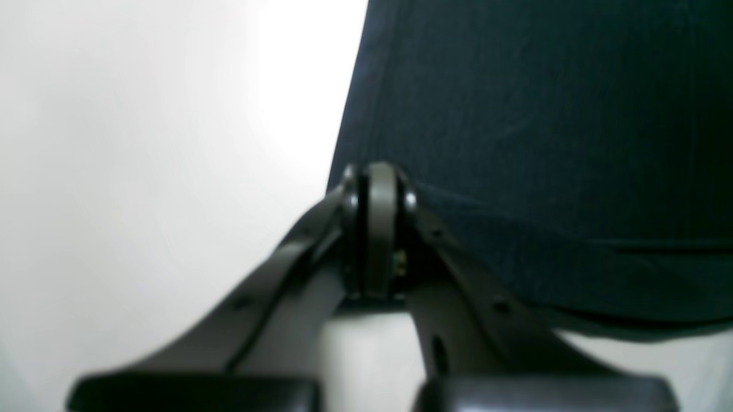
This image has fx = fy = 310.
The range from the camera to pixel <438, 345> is 8 cm.
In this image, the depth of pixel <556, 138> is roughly 21 cm.
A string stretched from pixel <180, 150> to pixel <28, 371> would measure 13 cm.
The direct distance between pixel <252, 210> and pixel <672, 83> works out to 33 cm.
